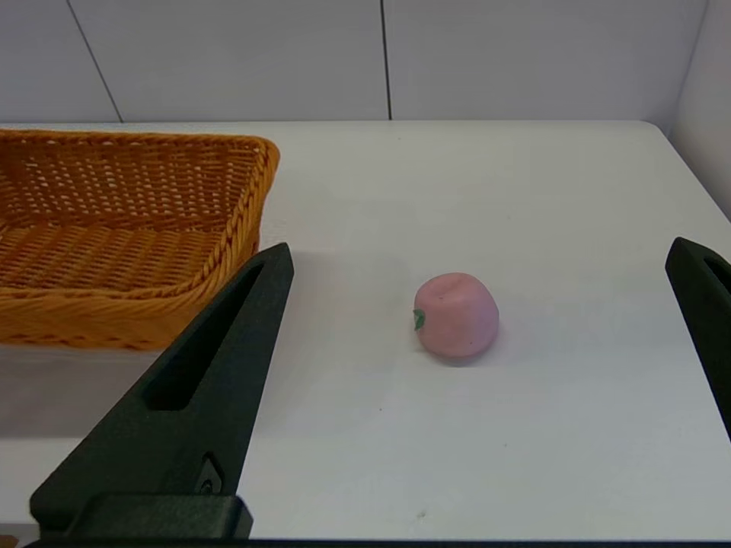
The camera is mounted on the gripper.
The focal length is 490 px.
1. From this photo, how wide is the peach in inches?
2.3 inches.
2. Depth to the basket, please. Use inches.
17.8 inches.
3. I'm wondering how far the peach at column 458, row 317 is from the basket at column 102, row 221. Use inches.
14.0 inches.
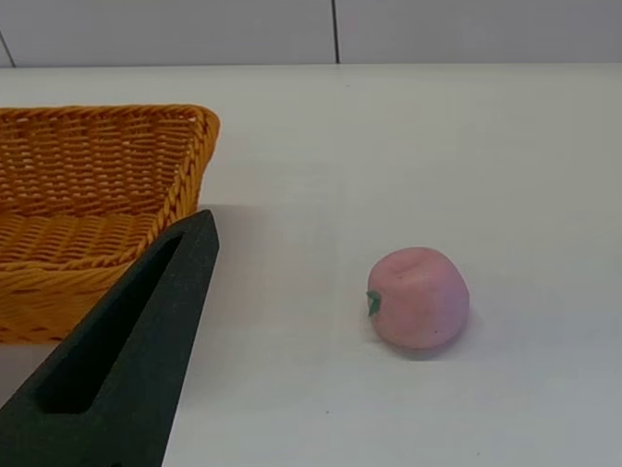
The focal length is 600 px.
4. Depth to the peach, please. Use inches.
12.8 inches.
